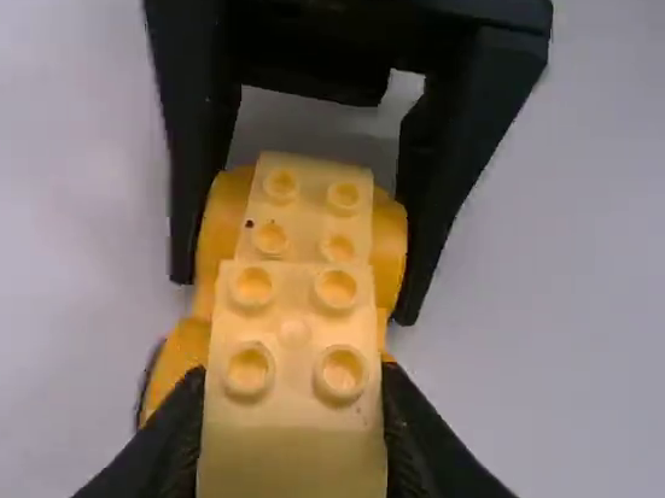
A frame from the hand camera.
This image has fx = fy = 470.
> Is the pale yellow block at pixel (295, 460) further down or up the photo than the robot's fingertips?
Down.
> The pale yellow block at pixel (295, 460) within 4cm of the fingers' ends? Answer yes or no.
Yes.
